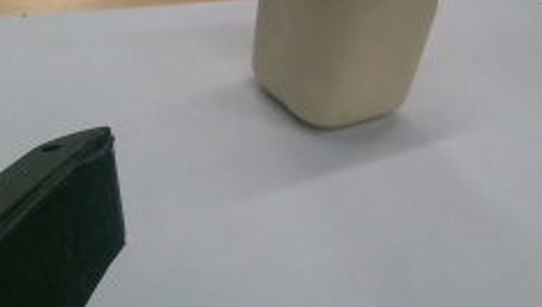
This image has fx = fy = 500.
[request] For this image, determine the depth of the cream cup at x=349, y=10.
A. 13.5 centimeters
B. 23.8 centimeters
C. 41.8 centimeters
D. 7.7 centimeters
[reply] B
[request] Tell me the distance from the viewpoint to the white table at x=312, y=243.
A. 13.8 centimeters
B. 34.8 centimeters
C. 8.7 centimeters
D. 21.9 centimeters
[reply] D
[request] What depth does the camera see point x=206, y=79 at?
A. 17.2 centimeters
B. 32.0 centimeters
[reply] B
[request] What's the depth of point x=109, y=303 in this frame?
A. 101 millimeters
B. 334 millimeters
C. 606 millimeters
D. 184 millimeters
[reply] D
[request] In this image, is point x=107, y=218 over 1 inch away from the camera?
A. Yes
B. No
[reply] A
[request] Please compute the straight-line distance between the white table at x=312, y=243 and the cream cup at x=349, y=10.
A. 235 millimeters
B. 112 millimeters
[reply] B
